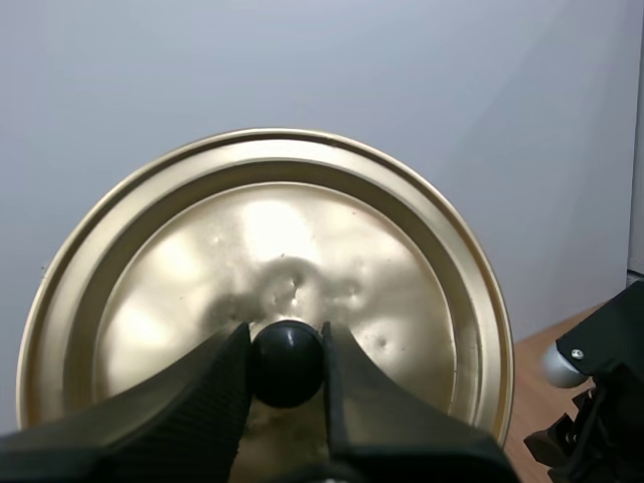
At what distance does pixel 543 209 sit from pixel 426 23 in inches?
13.73

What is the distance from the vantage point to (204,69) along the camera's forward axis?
0.397 meters

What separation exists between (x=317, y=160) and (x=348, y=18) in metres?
0.351

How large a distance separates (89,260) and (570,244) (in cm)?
72.9

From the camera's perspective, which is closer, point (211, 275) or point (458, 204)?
point (211, 275)

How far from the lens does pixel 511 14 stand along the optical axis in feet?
1.655

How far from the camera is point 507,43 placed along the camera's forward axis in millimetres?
515

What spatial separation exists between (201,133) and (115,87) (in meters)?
0.088

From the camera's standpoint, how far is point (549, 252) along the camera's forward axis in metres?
0.658

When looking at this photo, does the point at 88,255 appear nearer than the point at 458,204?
Yes

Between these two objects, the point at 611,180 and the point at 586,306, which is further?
the point at 586,306

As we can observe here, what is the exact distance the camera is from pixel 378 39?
1.486 ft

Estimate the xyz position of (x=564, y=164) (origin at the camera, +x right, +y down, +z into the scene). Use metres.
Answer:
(0.370, -0.120, 0.611)

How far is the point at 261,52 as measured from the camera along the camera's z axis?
41.1cm

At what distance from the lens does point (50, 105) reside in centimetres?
36.0

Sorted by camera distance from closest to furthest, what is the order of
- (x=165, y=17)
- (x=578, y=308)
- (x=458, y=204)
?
1. (x=165, y=17)
2. (x=458, y=204)
3. (x=578, y=308)

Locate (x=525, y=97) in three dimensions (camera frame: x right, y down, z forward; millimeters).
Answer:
(278, -203, 550)

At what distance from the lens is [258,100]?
0.424m

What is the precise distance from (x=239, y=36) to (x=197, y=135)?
110 mm

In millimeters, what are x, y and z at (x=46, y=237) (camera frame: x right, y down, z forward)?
(-289, -3, 397)

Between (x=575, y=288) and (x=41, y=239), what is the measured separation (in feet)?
2.662

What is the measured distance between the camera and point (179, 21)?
37.6 centimetres

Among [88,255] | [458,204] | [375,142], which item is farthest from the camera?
[458,204]
